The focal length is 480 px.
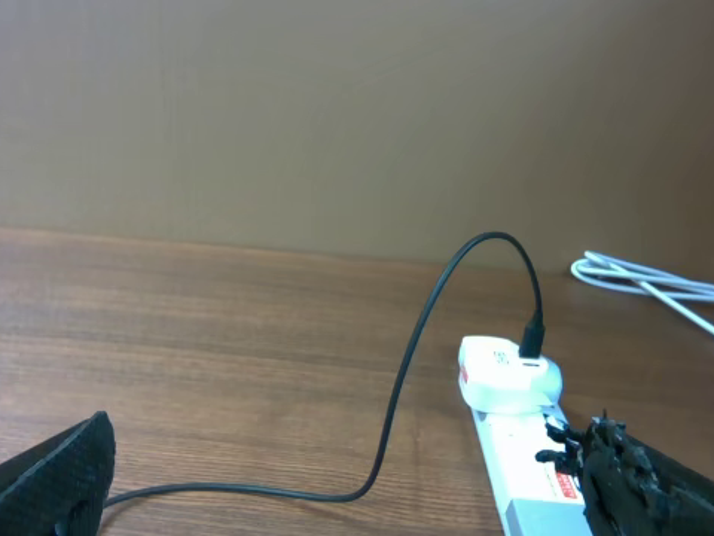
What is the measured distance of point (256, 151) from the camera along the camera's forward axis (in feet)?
1.910

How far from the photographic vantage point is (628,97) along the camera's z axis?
56.1cm

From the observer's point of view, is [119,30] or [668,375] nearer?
[668,375]

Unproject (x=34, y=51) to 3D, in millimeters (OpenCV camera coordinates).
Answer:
(-362, -244, 531)

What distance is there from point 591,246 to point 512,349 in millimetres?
351

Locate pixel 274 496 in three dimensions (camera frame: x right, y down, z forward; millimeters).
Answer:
(-51, 141, 296)

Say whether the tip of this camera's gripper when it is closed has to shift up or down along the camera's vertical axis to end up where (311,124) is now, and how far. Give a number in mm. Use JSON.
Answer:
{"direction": "up", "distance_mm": 204}

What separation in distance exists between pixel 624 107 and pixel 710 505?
609 mm

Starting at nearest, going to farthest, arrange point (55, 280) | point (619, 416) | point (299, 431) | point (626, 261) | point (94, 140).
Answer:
point (299, 431), point (619, 416), point (55, 280), point (94, 140), point (626, 261)

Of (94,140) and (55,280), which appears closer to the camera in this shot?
(55,280)

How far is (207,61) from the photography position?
538 mm

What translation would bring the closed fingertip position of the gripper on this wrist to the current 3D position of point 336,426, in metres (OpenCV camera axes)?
(-0.013, 0.082, 0.261)

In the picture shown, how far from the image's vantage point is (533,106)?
0.564 meters

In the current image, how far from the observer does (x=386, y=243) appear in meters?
0.638

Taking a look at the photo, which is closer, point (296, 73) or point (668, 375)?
point (668, 375)

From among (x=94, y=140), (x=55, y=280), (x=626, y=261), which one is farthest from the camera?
(x=626, y=261)

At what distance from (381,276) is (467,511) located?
329 mm

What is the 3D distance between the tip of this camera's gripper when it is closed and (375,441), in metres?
0.268

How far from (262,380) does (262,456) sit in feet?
0.263

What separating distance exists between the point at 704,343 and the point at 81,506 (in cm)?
61.7

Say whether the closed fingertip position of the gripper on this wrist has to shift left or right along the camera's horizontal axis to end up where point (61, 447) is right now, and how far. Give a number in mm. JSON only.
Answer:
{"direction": "left", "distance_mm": 46}

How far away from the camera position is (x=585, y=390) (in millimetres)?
427

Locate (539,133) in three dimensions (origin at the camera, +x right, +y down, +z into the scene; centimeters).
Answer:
(21.7, -16.1, 57.8)

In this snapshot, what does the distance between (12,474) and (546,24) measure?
0.603 meters

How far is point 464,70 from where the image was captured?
1.790 feet

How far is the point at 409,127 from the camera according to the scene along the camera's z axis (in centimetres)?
57.3

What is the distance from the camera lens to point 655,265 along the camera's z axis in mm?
656
